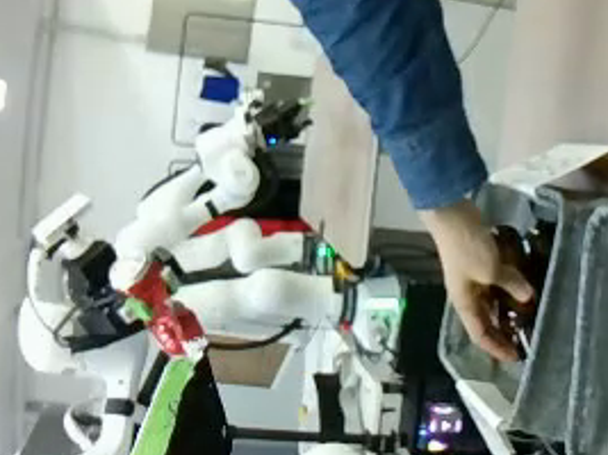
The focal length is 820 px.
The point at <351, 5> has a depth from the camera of 67.7 centimeters.
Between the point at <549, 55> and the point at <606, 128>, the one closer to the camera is the point at <606, 128>.
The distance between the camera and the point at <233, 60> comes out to 588.2 centimeters.
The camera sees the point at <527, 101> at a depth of 101.2 centimeters.
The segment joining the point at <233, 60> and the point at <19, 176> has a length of 173.0 centimeters.
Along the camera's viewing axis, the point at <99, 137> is 584.6 centimeters out.
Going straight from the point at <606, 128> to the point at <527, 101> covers 23.3 centimeters.
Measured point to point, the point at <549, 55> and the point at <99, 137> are 523.1 centimeters apart.
